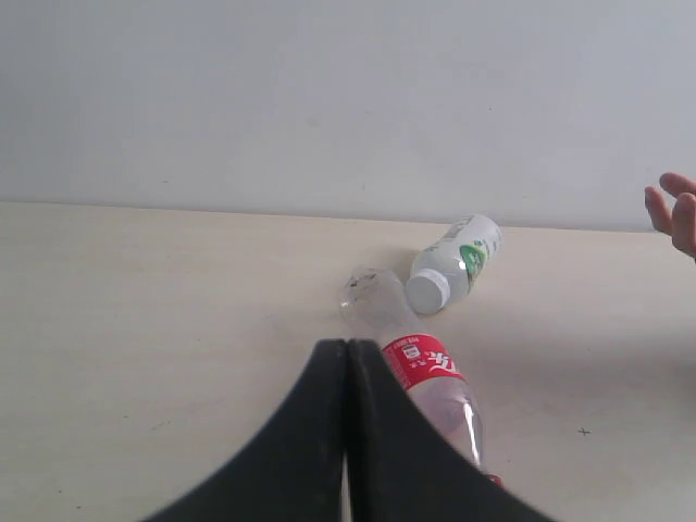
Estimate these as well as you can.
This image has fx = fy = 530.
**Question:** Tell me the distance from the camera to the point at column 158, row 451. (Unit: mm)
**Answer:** 354

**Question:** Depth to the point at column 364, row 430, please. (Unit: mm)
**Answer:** 82

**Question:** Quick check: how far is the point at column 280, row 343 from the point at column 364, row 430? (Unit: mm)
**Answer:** 398

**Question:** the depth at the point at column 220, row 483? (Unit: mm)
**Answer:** 65

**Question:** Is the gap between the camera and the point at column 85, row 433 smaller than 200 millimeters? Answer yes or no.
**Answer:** No

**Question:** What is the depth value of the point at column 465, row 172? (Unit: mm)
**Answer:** 749

